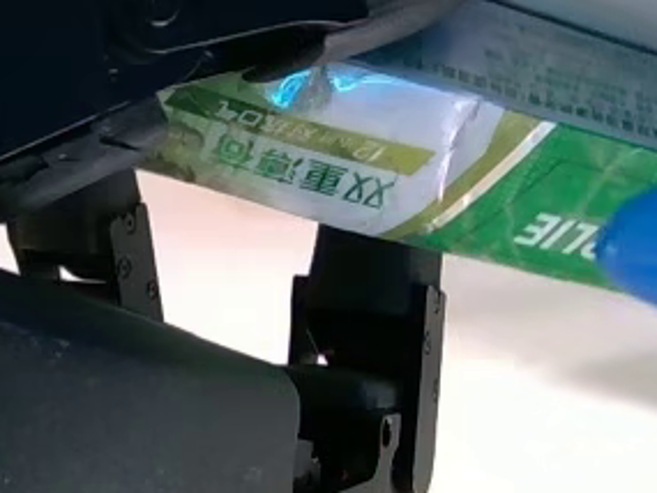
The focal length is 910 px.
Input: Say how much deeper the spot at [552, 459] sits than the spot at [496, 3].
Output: Approx. 0.223 m
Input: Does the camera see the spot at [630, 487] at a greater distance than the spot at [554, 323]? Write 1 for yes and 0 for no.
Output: 1
